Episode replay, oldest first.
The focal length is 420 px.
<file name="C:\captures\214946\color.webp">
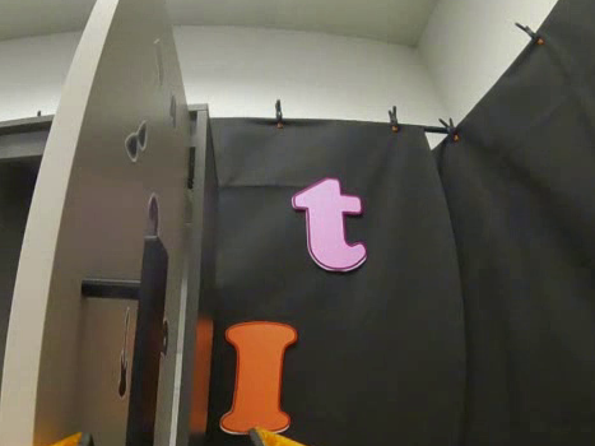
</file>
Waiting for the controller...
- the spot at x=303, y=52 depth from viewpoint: 1776 millimeters
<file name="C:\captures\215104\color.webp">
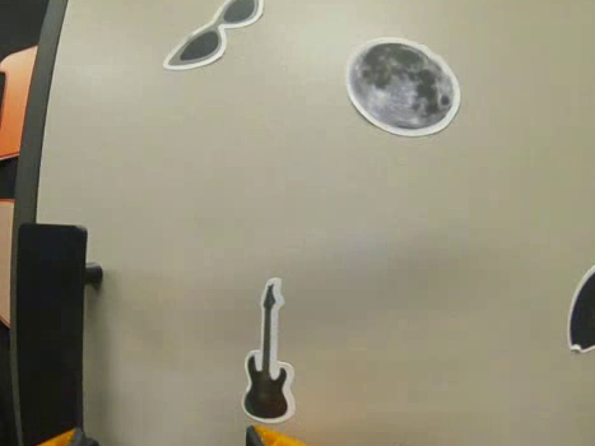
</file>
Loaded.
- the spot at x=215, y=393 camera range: 150 millimeters
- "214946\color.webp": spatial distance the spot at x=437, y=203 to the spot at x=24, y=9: 1957 millimeters
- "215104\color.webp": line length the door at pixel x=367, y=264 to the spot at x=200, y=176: 77 millimeters
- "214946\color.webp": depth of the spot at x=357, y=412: 735 millimeters
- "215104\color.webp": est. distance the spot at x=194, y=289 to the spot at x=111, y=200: 58 millimeters
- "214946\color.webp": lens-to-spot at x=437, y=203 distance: 970 millimeters
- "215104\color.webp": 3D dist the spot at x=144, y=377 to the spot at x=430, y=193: 144 millimeters
